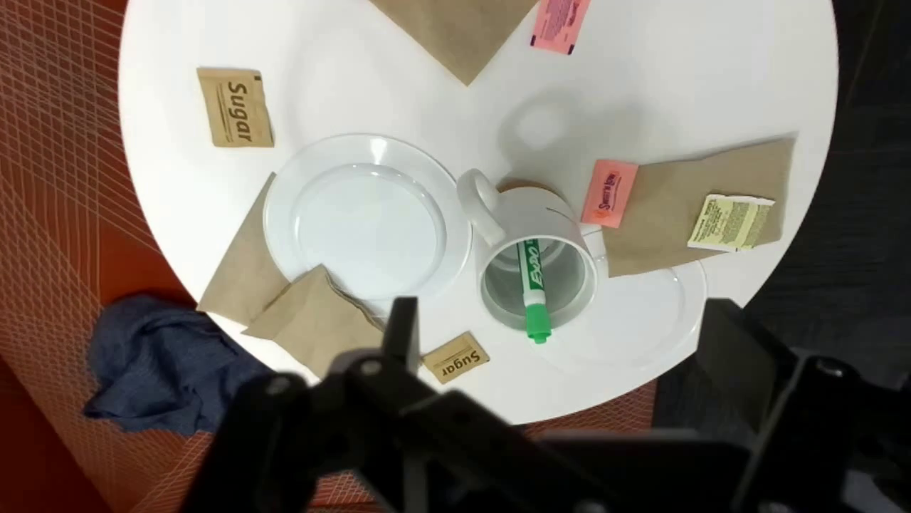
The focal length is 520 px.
range to the mug (inches):
15.2
object width the pink packet at (615, 173) (inches):
1.5
Euclidean the brown napkin at (744, 172)–the pink packet at (615, 173) (inches):
4.5
